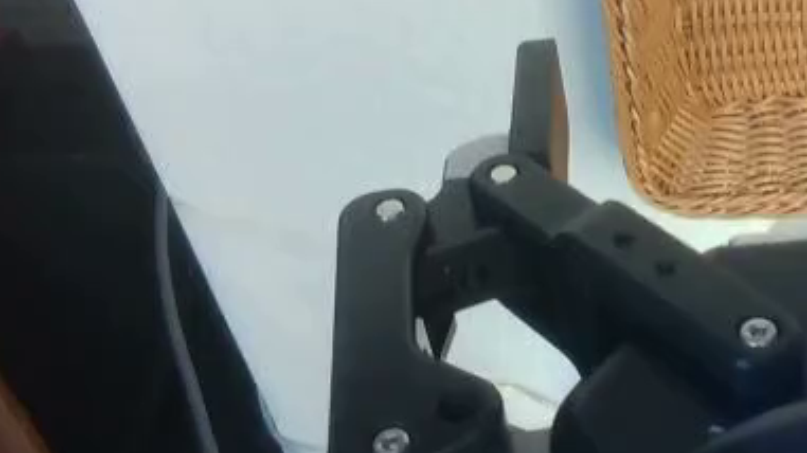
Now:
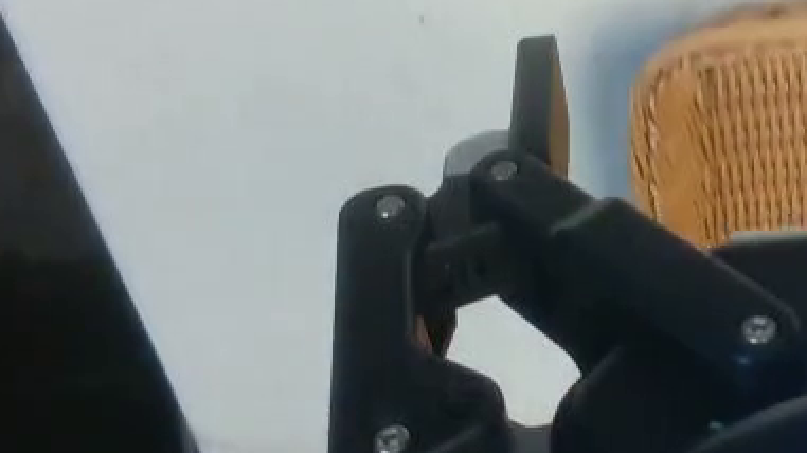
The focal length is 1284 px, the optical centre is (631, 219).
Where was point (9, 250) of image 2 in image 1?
[12, 33]
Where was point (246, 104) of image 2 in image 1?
out of view
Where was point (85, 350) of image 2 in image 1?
[90, 136]
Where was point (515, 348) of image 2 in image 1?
[473, 51]
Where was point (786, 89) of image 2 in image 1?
out of view
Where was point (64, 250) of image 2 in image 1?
[67, 34]
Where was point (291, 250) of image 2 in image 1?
out of view
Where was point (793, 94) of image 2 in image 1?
out of view
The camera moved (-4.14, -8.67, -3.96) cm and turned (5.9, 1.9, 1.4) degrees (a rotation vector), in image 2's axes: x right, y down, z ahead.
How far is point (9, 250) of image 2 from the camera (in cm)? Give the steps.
Same point in image 1: (12, 33)
Lens distortion: too large to triangulate
Depth ≈ 167.4 cm
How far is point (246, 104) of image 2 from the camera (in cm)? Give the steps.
Same point in image 1: out of view, so can't triangulate
Depth ≈ 60.0 cm
